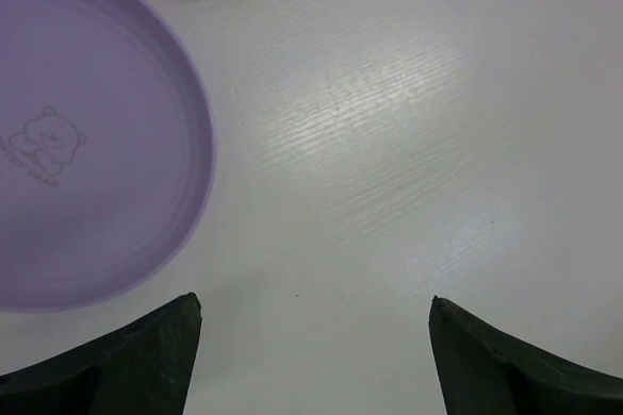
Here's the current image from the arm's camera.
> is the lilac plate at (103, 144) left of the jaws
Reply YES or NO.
YES
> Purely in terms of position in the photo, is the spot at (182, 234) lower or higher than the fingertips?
higher
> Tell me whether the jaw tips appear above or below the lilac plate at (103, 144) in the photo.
below
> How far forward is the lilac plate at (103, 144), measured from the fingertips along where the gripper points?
13.6cm
